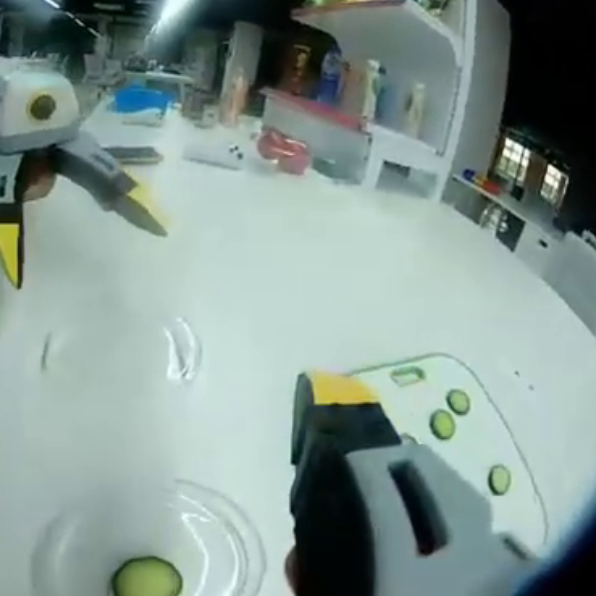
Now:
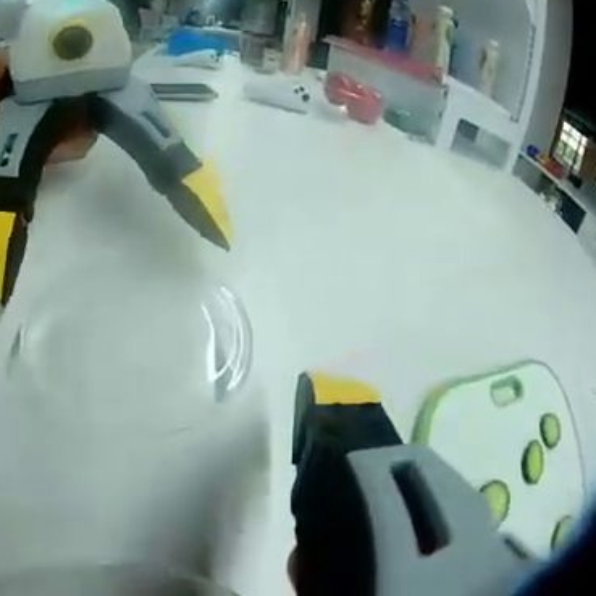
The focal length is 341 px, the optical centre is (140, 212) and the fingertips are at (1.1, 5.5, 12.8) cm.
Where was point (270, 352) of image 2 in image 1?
[212, 360]
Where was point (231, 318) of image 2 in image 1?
[184, 335]
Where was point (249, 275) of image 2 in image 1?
[193, 301]
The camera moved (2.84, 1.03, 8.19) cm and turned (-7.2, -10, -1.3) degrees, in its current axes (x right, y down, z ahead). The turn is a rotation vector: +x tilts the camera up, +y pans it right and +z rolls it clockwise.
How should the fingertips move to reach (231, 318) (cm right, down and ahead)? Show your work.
Same point in image 1: (184, 335)
Lens distortion: too large to triangulate
Depth by eye ≈ 16.8 cm
Right of the camera ≈ 4.8 cm
Down from the camera ≈ 5.6 cm
From the fingertips = (right, down, depth) - fingertips = (4.8, 5.6, 16.8) - (1.1, 5.5, 12.8) = (3.7, 0.1, 4.0) cm
If I closed now, would that point be between the fingertips? no
